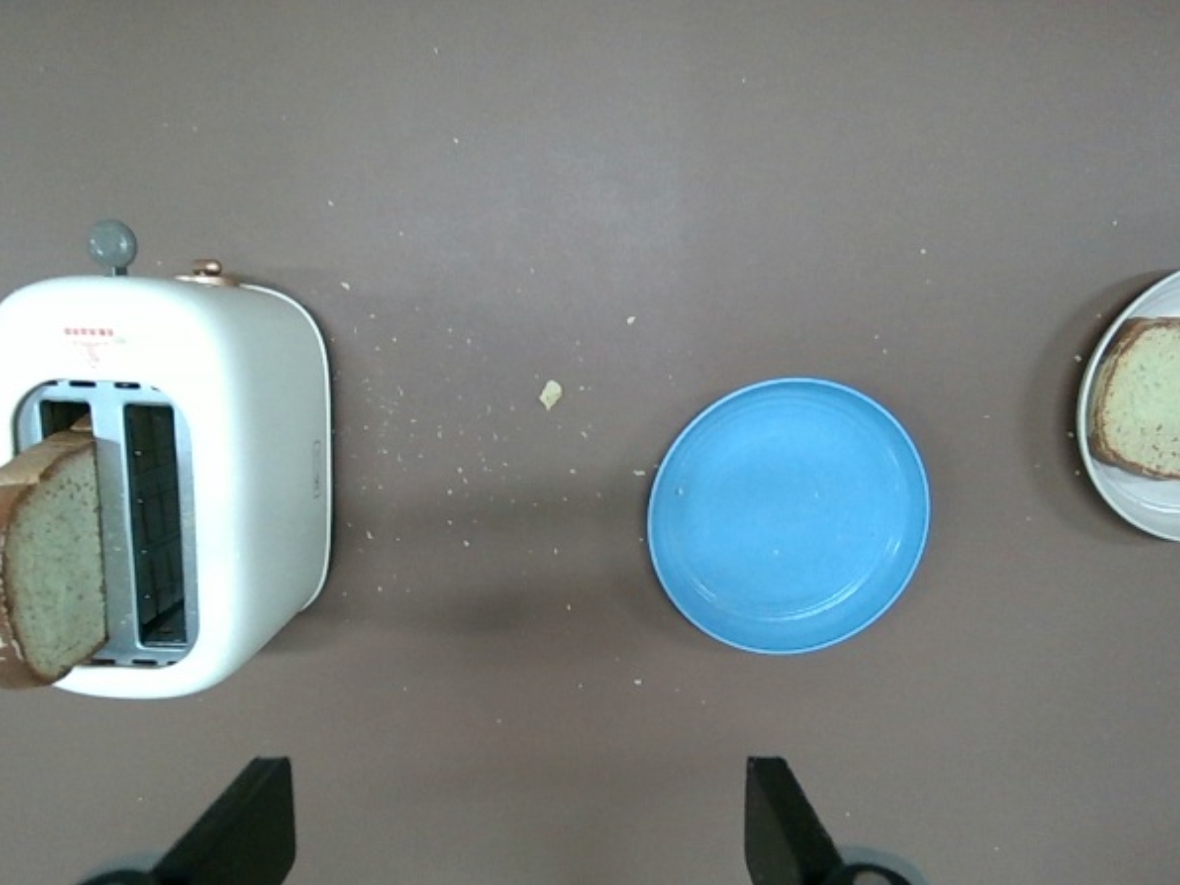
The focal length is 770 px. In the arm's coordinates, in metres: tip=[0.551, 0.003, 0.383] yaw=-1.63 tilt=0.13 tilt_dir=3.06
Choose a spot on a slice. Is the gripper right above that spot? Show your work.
Slice: pixel (24, 535)
Where the gripper would land: (557, 452)
Gap right in the image ≈ -0.228 m
Gap up in the image ≈ 0.008 m (measured in the arm's xy plane; from this camera angle, the point appears below the landing spot)
Image right, in the arm's axes = (cos(yaw), sin(yaw)) = (cos(-1.63), sin(-1.63)) = (-0.059, -0.998)
Image up, in the arm's axes = (-sin(yaw), cos(yaw)) = (0.998, -0.059)
Move = gap right * image right + gap up * image up = -0.228 * (-0.059, -0.998) + 0.008 * (0.998, -0.059) = (0.021, 0.227) m
Target = tip + move = (0.551, 0.003) + (0.021, 0.227) = (0.572, 0.230) m
Length of the move = sqrt(0.021^2 + 0.227^2) = 0.228 m
Lined up (within 0.02 m)? 0.228 >= 0.02, so no
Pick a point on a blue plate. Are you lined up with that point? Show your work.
Blue plate: pixel (790, 493)
Where the gripper would land: (557, 452)
Gap right in the image ≈ 0.166 m
Gap up in the image ≈ -0.032 m
Image right, in the arm's axes = (cos(yaw), sin(yaw)) = (cos(-1.63), sin(-1.63)) = (-0.059, -0.998)
Image up, in the arm's axes = (-sin(yaw), cos(yaw)) = (0.998, -0.059)
Move = gap right * image right + gap up * image up = 0.166 * (-0.059, -0.998) + (-0.032) * (0.998, -0.059) = (-0.042, -0.164) m
Target = tip + move = (0.551, 0.003) + (-0.042, -0.164) = (0.509, -0.161) m
Length of the move = sqrt((-0.042)^2 + (-0.164)^2) = 0.169 m
Lined up (within 0.02 m)? 0.169 >= 0.02, so no
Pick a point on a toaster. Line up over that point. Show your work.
Toaster: pixel (196, 375)
Where the gripper would land: (557, 452)
Gap right in the image ≈ -0.172 m
Gap up in the image ≈ 0.071 m
Image right, in the arm's axes = (cos(yaw), sin(yaw)) = (cos(-1.63), sin(-1.63)) = (-0.059, -0.998)
Image up, in the arm's axes = (-sin(yaw), cos(yaw)) = (0.998, -0.059)
Move = gap right * image right + gap up * image up = -0.172 * (-0.059, -0.998) + 0.071 * (0.998, -0.059) = (0.081, 0.167) m
Target = tip + move = (0.551, 0.003) + (0.081, 0.167) = (0.632, 0.170) m
Length of the move = sqrt(0.081^2 + 0.167^2) = 0.186 m
Already lined up (within 0.02 m)? 0.186 >= 0.02, so no
